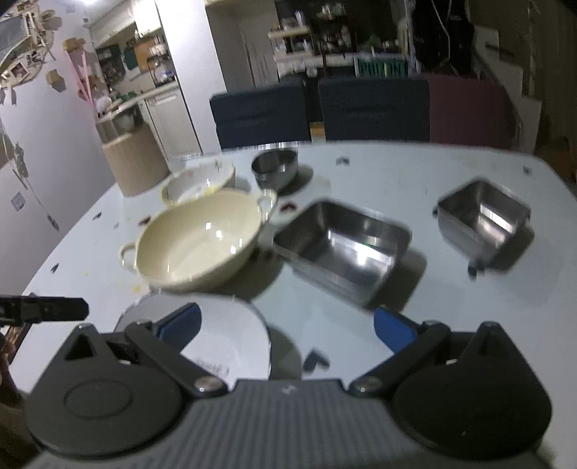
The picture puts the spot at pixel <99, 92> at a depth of 83.5 cm.
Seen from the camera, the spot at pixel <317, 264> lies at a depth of 32.5 cm.
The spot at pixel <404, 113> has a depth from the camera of 77.4 cm.
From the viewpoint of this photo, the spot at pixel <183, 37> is 150.2 cm away.
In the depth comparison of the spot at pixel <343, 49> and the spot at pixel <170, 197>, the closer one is the spot at pixel <170, 197>.
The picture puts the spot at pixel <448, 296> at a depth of 25.5 cm.
